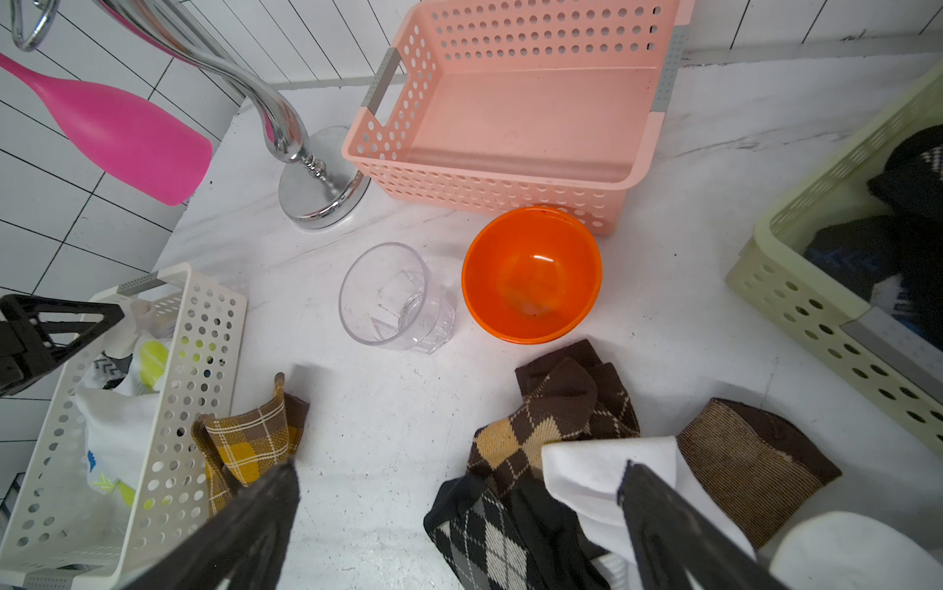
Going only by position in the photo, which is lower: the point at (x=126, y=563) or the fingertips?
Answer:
the point at (x=126, y=563)
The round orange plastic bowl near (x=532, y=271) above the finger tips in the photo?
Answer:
yes
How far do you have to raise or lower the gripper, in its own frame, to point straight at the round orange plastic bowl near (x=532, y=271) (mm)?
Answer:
down by 31 mm
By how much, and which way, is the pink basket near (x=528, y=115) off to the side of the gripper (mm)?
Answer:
right by 79 mm
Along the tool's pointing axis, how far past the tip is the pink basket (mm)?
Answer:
371 mm
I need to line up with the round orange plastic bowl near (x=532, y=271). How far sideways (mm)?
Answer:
right by 66 mm
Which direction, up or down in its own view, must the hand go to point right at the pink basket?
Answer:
up
